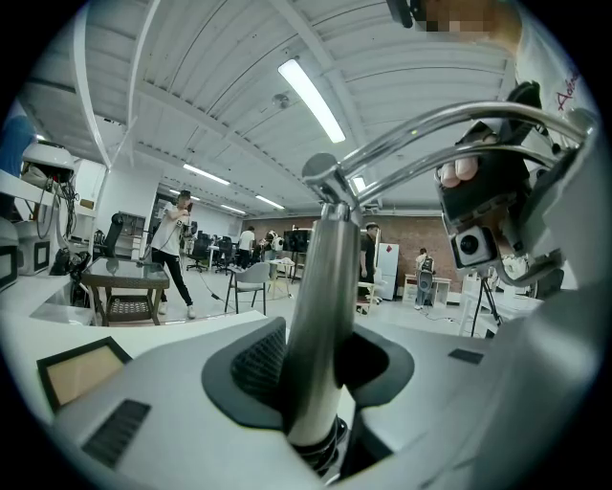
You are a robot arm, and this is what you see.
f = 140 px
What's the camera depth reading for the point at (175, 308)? Roughly 1.46 meters.
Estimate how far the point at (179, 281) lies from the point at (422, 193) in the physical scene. Roughly 5.24 meters.
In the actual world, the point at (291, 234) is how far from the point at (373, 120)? Roughly 3.54 meters.
